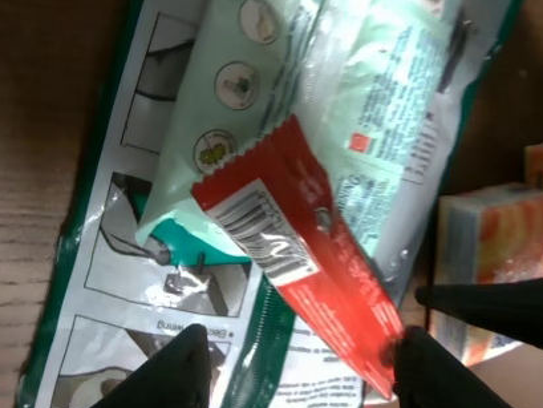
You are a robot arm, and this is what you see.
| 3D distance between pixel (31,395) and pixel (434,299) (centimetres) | 14 |
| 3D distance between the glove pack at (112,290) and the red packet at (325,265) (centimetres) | 7 |
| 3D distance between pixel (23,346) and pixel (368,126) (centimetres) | 13 |
